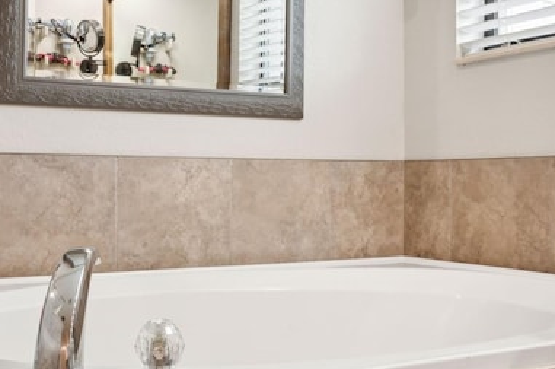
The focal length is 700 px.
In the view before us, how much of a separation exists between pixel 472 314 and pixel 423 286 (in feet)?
0.70

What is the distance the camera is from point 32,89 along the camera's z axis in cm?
185

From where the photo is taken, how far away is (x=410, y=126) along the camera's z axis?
8.30 feet

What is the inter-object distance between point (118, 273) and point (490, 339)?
0.99m

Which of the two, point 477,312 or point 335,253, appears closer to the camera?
point 477,312

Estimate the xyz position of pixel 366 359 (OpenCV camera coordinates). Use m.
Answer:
(0.13, 0.25, 1.03)

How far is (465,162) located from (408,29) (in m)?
0.55

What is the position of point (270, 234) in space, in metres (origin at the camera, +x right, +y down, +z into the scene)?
(-0.03, 0.16, 2.25)

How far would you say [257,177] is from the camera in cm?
222

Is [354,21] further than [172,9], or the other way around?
[354,21]

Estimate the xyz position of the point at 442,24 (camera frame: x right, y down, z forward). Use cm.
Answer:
(55, -54, 239)

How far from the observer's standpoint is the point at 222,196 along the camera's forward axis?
2.15m

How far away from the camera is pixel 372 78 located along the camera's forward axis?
8.14ft

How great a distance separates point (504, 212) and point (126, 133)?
116 cm

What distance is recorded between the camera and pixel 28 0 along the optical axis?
6.06 ft

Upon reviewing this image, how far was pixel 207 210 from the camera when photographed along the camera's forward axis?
6.98 ft

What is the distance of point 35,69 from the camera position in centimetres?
187

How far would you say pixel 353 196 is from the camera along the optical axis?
7.95 feet

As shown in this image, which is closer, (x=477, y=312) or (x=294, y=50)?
(x=477, y=312)

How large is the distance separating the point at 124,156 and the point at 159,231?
245 millimetres

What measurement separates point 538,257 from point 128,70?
4.26 feet
